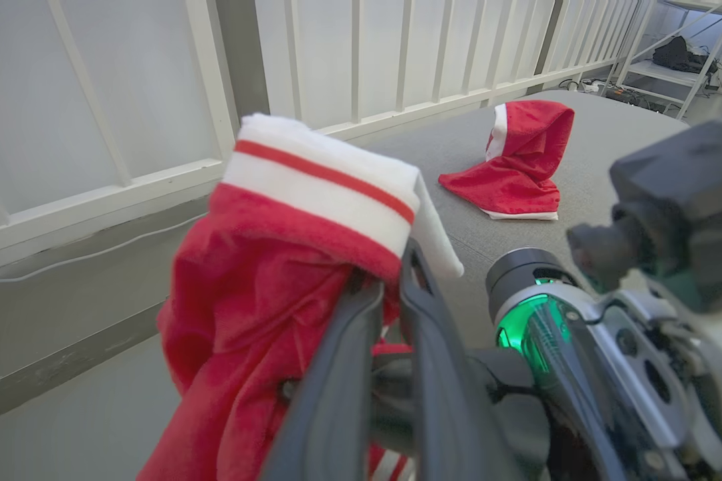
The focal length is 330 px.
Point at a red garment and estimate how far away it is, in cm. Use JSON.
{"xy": [505, 184], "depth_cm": 46.6}
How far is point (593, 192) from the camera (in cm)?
52.8
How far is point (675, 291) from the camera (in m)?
0.075
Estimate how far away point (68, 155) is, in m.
0.725
